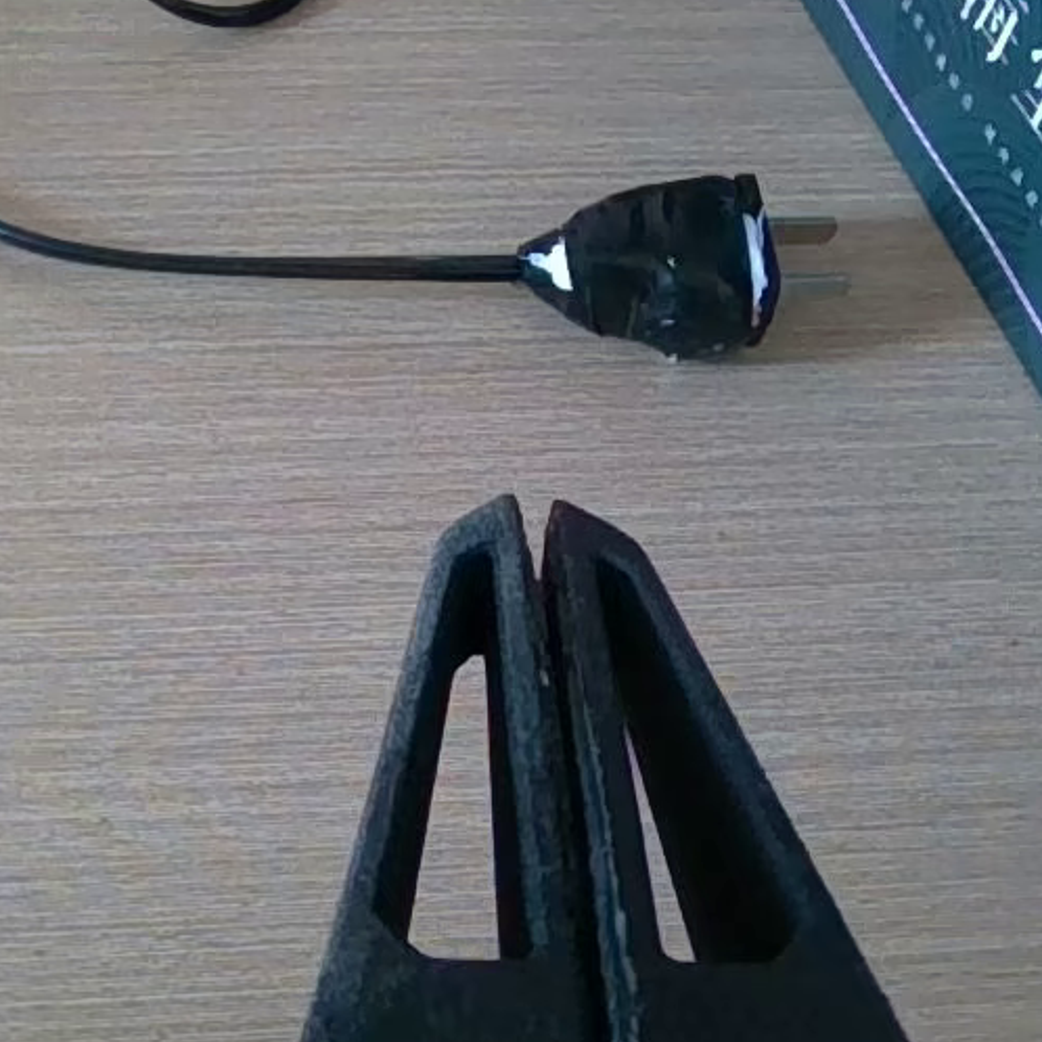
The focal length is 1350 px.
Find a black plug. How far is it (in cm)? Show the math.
Location: (653, 266)
Opposite edges: (666, 182), (695, 356)
Span in pixels = √((695 − 666)² + (356 − 182)²) = 176 px
Actual span ≈ 3.3 cm
Distance = focal length × actual span / span in pixels = 1350 × 3.3 / 176 = 25.3 cm
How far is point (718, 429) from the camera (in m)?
0.264
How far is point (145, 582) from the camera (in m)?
0.242
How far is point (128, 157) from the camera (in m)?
0.280
